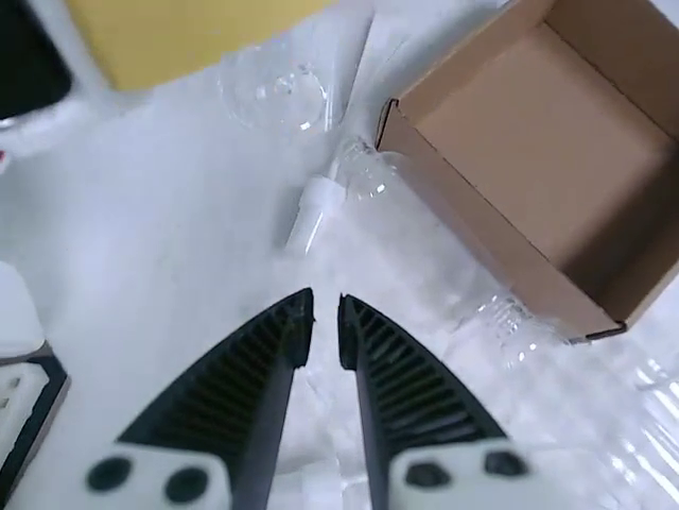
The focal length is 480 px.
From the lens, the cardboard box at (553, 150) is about 31.0 cm away.
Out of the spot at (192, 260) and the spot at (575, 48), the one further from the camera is the spot at (575, 48).
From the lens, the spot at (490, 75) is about 32.1 cm away.
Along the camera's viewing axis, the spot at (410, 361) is 11.0 cm out.
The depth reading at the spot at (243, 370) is 10.4 cm.
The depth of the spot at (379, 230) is 27.9 cm.
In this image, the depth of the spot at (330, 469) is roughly 23.6 cm.
